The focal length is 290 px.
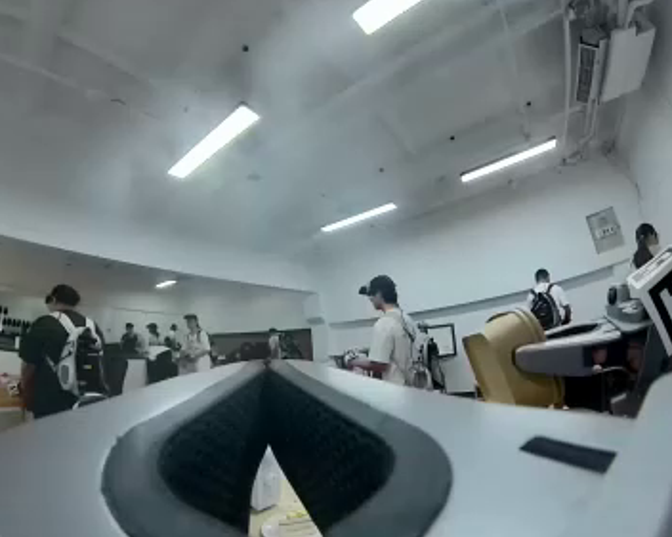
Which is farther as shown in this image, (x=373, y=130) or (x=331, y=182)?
(x=331, y=182)

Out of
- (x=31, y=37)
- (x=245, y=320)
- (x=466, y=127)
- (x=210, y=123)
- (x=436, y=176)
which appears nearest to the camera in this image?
(x=31, y=37)

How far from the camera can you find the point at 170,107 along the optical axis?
8.463ft

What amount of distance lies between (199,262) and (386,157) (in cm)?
325.3

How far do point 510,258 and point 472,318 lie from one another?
1194 mm

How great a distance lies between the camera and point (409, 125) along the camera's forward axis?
3.53 meters

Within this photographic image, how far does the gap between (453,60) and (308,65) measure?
1566 mm

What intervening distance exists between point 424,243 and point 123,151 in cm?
534.7

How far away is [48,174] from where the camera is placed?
2.21 metres

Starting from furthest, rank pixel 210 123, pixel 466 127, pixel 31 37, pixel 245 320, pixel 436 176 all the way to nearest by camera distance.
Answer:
pixel 245 320, pixel 436 176, pixel 466 127, pixel 210 123, pixel 31 37

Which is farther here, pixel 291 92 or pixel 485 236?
pixel 485 236

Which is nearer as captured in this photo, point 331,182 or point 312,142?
point 312,142

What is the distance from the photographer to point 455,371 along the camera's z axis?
192.08 inches

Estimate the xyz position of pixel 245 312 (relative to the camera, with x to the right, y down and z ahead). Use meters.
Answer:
(-2.370, 1.221, 7.484)

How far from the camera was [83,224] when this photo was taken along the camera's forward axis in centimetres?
259.1

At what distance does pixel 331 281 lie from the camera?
656.6cm

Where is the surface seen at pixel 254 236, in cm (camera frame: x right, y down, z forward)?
(-151.6, -59.7, 526.9)

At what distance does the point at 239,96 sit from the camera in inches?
105.10

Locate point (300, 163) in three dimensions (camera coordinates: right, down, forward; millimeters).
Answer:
(-473, -1503, 3946)

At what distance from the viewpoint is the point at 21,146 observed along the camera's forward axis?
190.0cm

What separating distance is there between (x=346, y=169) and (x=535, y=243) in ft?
11.33

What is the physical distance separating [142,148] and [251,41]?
2.12 m

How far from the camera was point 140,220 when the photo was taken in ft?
10.82
